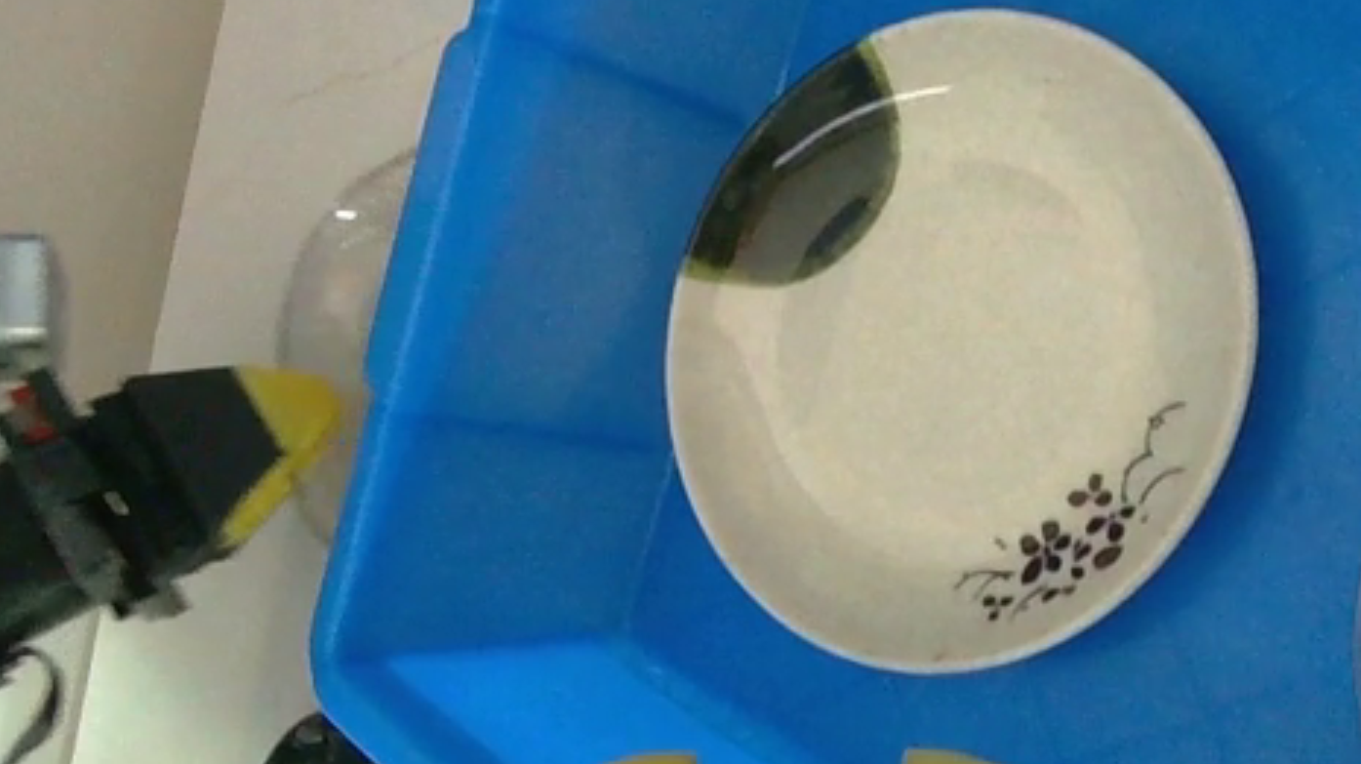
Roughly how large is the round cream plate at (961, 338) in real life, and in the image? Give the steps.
True size ≈ 14.8 cm
Edges: (837, 654), (1085, 34)
Size in pixels = √((1085 - 837)² + (654 - 34)²) = 668 px
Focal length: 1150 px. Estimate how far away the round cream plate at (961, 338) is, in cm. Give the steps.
Depth = focal length × true size / size in pixels = 1150 × 14.8 / 668 = 25.5 cm
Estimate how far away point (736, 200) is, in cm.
30.2
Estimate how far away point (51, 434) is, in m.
0.348
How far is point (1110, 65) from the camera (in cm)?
24.0
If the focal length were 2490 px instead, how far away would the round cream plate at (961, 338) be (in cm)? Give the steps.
Depth = focal length × true size / size in pixels = 2490 × 14.8 / 668 = 55.2 cm
